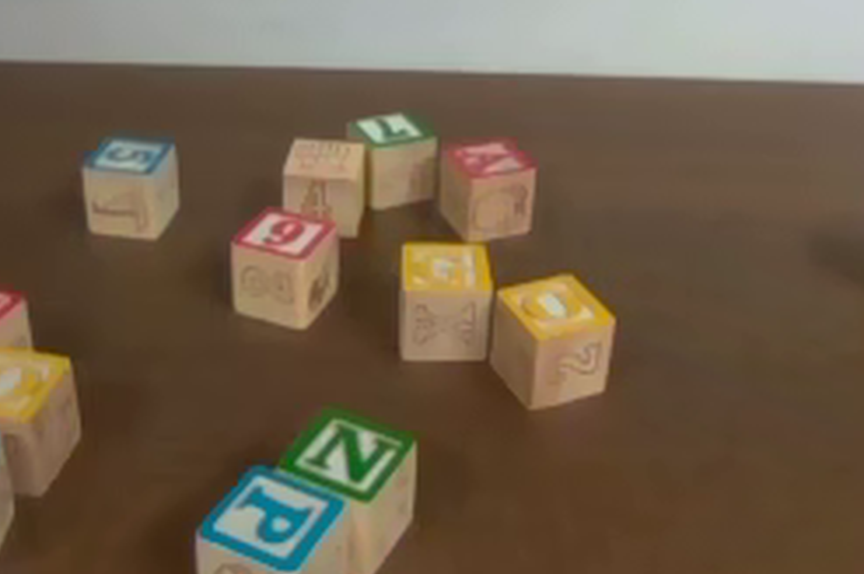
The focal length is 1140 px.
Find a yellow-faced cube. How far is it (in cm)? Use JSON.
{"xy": [557, 323], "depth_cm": 37.6}
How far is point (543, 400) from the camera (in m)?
0.384
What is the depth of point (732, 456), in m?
0.368
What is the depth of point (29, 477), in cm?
33.7
